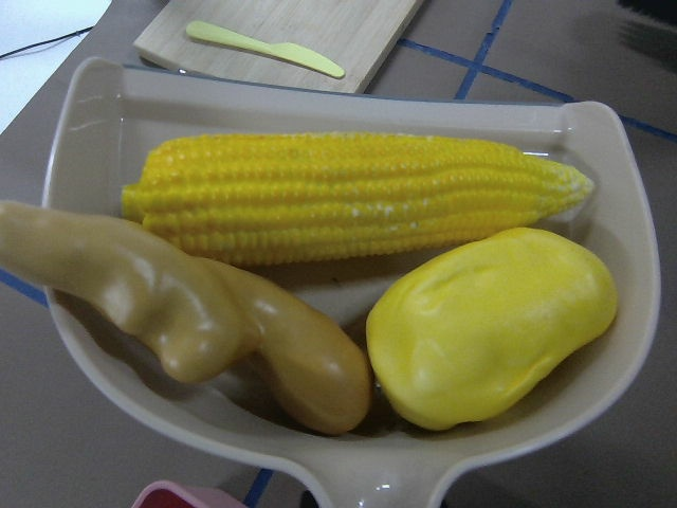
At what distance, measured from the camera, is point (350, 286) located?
209mm

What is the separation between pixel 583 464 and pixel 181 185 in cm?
35.0

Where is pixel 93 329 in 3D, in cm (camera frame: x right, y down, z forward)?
(-7.5, 2.2, 15.1)

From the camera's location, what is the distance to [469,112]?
232 millimetres

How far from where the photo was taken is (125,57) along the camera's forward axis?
51.0 centimetres

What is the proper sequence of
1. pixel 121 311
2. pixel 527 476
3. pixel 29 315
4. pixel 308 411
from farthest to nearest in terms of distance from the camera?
pixel 29 315 > pixel 527 476 > pixel 308 411 > pixel 121 311

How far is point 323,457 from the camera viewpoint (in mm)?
141

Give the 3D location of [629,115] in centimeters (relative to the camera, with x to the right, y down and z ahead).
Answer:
(27.8, -13.5, 46.9)

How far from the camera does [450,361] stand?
152 millimetres

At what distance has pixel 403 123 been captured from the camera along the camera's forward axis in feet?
0.760

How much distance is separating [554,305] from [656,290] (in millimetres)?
46

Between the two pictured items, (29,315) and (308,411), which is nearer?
(308,411)

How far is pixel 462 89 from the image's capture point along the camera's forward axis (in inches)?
19.17

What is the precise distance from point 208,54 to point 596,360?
1.487 ft

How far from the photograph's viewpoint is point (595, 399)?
0.493 ft

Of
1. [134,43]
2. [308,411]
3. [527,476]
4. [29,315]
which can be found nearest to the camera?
[308,411]

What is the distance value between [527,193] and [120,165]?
0.172m

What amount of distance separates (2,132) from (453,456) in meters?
0.541

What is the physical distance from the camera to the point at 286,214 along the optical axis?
172mm

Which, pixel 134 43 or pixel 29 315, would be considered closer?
pixel 29 315

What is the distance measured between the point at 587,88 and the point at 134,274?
0.488 m

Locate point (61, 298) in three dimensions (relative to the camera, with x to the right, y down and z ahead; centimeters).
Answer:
(-8.3, 1.3, 14.8)
